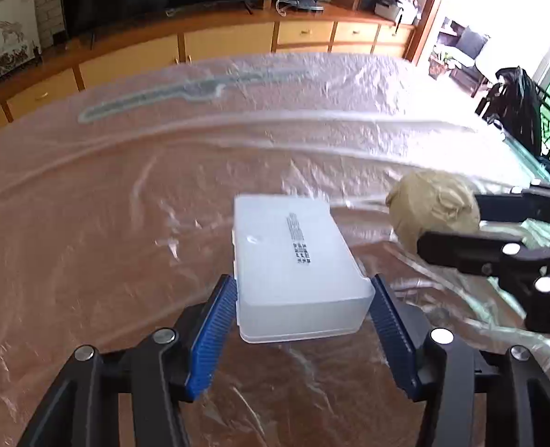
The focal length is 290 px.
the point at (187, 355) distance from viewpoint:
72 mm
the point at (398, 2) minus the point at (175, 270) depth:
1406 mm
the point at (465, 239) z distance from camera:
107 mm
